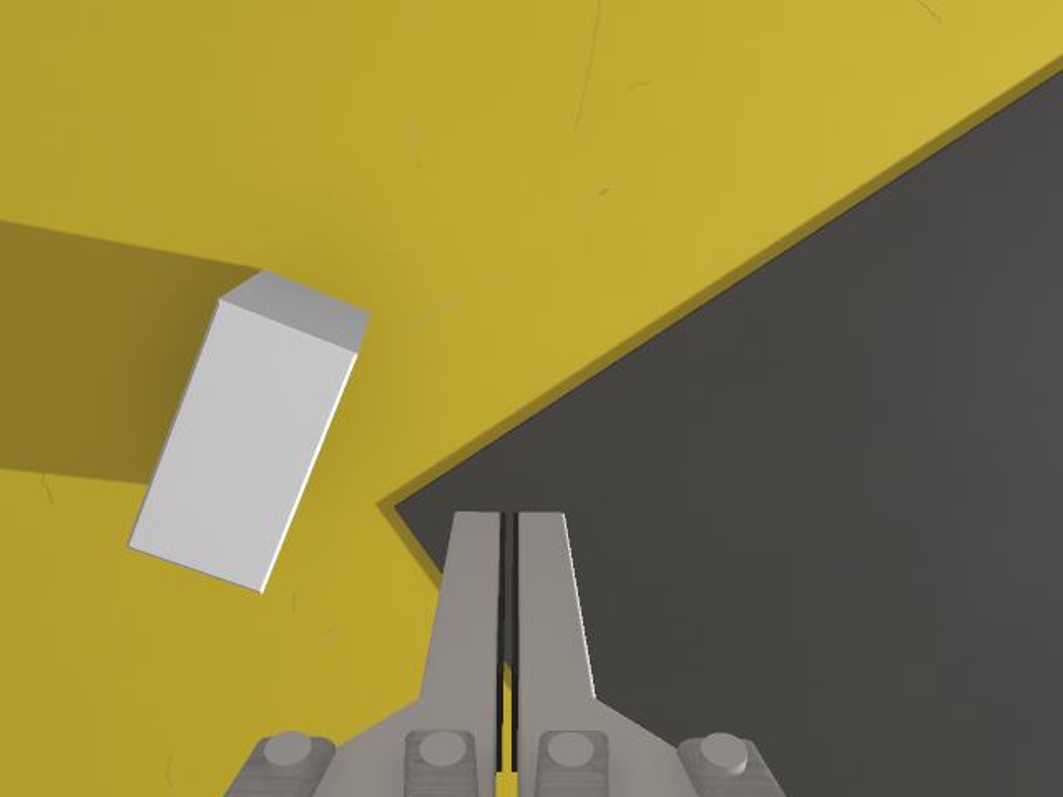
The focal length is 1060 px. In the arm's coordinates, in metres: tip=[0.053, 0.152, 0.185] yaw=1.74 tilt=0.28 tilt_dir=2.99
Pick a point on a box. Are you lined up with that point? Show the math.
Box: at (248, 429)
Going straight down, the gripper lands at: (459, 352)
Gap right in the picture ≈ -0.052 m
Gap up in the picture ≈ -0.005 m
Picture right, in the arm's axes = (cos(yaw), sin(yaw)) = (cos(1.74), sin(1.74)) = (-0.168, 0.986)
Picture up, in the arm's axes = (-sin(yaw), cos(yaw)) = (-0.986, -0.168)
Move = gap right × picture right + gap up × picture up = -0.052 × (-0.168, 0.986) + (-0.005) × (-0.986, -0.168) = (0.014, -0.050) m
Target = tip + move = (0.053, 0.152) + (0.014, -0.050) = (0.067, 0.102) m
Distance to move = √(0.014² + (-0.050)²) = 0.052 m
Lined up (within 0.02 m)? 0.052 ≥ 0.02, so no
